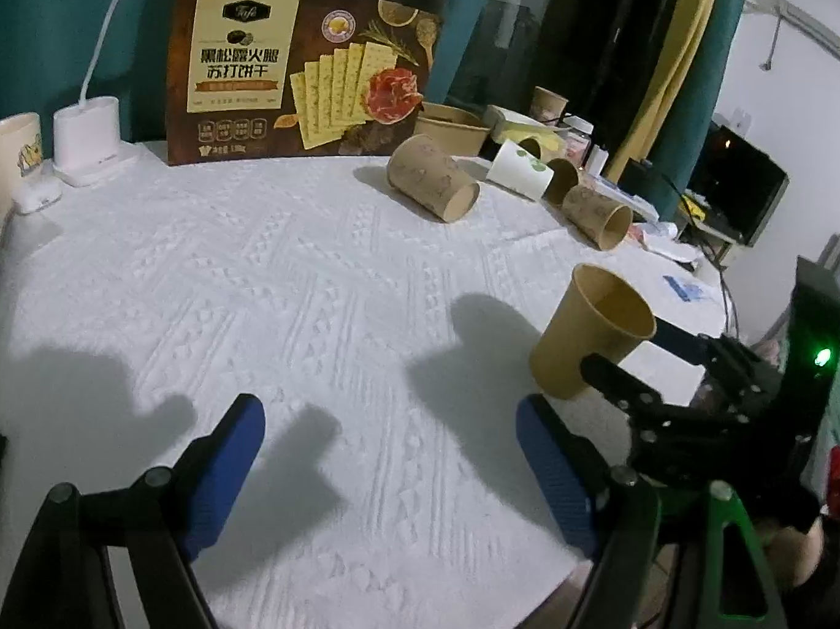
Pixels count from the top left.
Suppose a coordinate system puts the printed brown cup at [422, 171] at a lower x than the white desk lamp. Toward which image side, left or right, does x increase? left
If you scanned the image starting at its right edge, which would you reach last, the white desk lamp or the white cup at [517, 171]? the white desk lamp
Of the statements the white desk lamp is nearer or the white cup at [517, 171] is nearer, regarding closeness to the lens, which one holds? the white desk lamp is nearer
